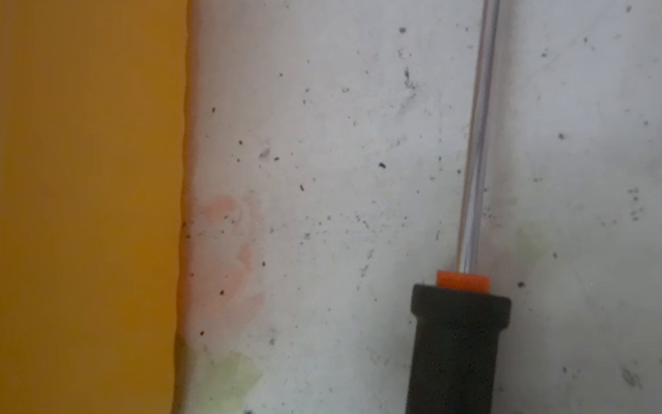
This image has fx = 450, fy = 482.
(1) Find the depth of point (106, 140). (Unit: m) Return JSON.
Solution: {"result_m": 0.134}
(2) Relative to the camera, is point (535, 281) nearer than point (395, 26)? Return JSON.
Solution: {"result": true}
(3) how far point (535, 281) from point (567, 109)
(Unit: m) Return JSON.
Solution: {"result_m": 0.044}
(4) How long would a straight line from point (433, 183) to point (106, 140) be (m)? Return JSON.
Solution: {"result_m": 0.086}
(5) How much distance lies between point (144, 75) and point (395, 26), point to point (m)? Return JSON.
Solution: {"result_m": 0.074}
